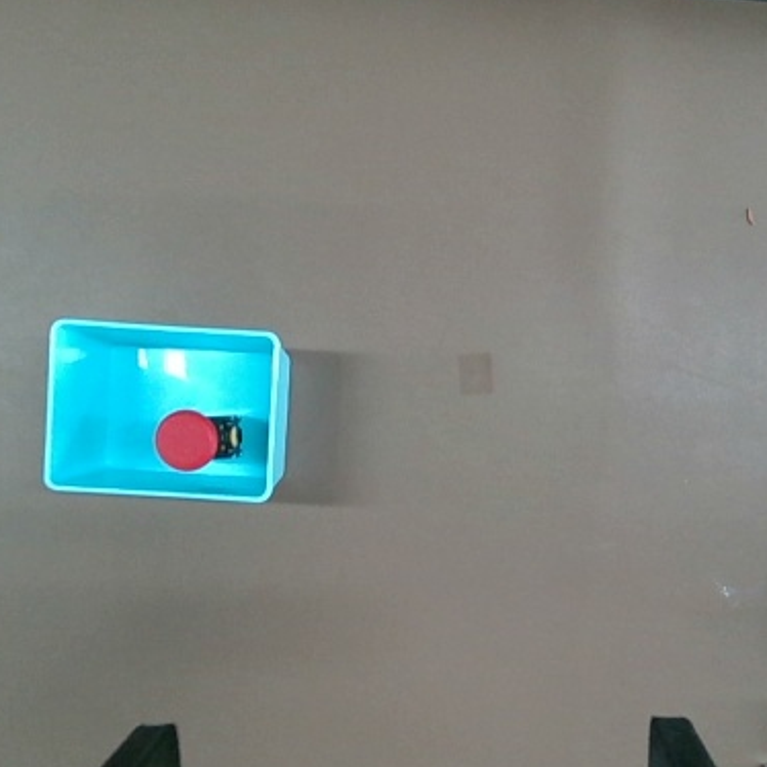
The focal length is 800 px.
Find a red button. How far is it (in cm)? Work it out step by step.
Pixel: (187, 435)
Edges: (156, 440), (218, 440)
Size in pixels = 218 - 156 = 62 px
Real size ≈ 3.8 cm
Distance = focal length · real size / size in pixels = 800 · 3.8 / 62 = 49.0 cm
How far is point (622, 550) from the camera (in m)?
0.583
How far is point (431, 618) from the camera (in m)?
0.580
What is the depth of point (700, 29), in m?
0.572
